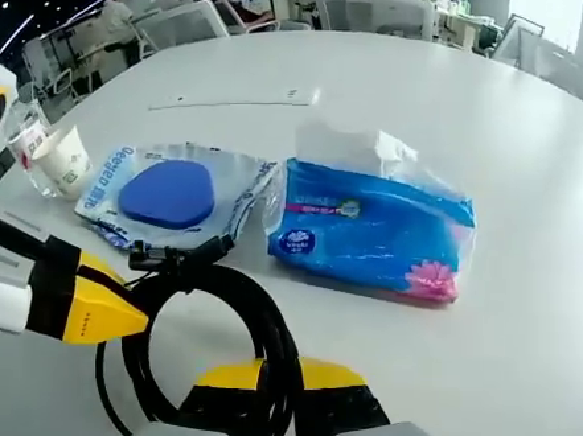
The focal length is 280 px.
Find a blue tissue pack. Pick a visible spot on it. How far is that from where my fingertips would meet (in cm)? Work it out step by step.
Where the fingertips would meet: at (298, 350), depth ≈ 12.8 cm
Blue tissue pack: at (378, 233), depth ≈ 17.7 cm
Ahead = object depth - fingertip depth = 17.7 - 12.8 = 4.9 cm
Right of the fingertips ≈ 5.7 cm
Down from the fingertips ≈ -5.7 cm
Total distance = √(ahead² + right² + down²) = √(4.9² + 5.7² + (-5.7)²) = 9.4 cm
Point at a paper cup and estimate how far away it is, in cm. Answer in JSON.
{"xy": [61, 157], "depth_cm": 25.2}
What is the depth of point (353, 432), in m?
0.059
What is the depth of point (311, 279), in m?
0.198
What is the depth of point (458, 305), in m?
0.167
